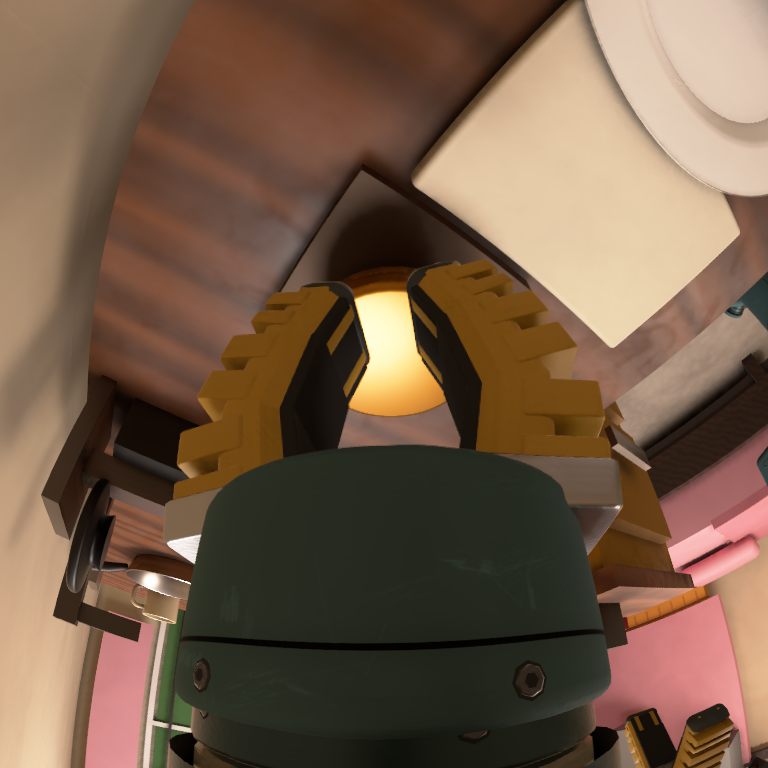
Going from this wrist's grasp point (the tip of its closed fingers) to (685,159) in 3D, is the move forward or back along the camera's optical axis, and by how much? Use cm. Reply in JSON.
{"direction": "forward", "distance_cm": 2.3}

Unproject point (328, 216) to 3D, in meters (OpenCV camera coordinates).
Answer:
(-0.028, -0.085, 0.189)

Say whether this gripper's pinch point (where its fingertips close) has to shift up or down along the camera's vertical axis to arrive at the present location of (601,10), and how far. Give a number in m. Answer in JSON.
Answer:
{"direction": "up", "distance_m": 0.146}

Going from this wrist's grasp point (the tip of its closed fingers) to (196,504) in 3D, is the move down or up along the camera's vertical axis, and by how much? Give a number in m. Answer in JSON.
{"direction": "down", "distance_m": 0.036}

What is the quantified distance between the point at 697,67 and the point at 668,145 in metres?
0.056

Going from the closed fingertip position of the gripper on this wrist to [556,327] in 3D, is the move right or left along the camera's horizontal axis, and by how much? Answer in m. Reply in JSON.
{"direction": "right", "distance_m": 0.037}

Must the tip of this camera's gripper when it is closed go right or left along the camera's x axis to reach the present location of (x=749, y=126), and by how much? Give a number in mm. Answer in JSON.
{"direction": "right", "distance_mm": 211}

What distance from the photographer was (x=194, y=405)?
0.309m

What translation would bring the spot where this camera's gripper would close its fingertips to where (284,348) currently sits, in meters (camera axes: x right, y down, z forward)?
(-0.025, 0.006, -0.024)

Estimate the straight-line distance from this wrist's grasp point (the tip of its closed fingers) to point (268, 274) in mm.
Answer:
138

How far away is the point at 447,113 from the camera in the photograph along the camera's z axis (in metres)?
0.160

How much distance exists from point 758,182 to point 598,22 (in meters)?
0.139

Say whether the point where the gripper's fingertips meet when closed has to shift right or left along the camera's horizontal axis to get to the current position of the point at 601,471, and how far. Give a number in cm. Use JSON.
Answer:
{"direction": "right", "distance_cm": 3.3}

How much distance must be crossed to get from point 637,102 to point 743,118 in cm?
9.1

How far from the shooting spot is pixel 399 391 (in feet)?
0.698

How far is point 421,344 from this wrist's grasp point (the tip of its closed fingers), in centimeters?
1.1

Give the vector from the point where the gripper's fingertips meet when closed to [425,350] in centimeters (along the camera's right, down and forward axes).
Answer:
(1.1, 0.5, 0.0)

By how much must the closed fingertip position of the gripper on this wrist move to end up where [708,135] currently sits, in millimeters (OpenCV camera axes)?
(169, -116, 13)

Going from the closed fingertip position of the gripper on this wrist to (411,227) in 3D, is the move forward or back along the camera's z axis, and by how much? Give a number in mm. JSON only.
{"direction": "forward", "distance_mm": 75}

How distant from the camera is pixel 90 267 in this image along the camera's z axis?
33.2cm
